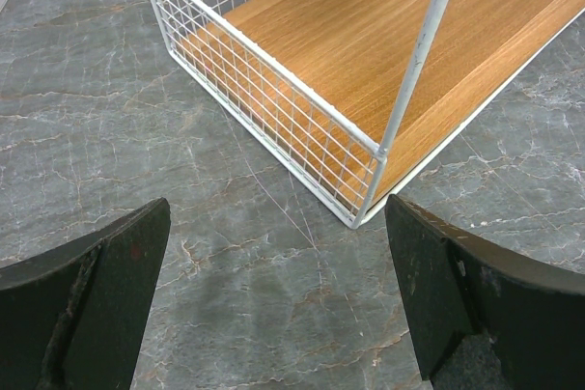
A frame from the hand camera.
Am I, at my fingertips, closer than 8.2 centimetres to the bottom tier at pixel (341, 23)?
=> No
